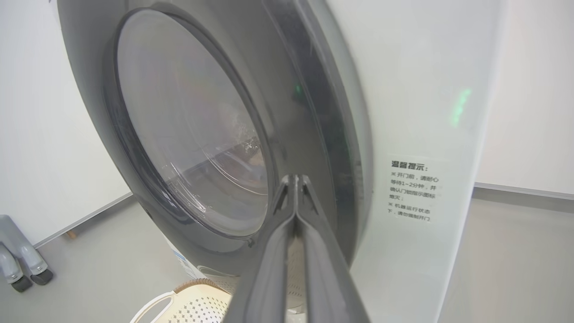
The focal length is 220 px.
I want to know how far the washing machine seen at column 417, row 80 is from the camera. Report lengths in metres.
0.13 m.
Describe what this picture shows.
A gripper points at the round, dark-rimmed door of a white washing machine with printed text on its front, and a pale basket with holes sits below.
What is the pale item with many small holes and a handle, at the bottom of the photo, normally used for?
It looks like a basket, which is normally used for holding or carrying things.
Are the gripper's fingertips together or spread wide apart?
Close together
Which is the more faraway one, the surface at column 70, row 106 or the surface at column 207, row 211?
The surface at column 70, row 106.
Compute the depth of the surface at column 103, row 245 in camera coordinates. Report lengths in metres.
0.88 m.
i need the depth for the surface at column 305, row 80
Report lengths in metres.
0.13 m.
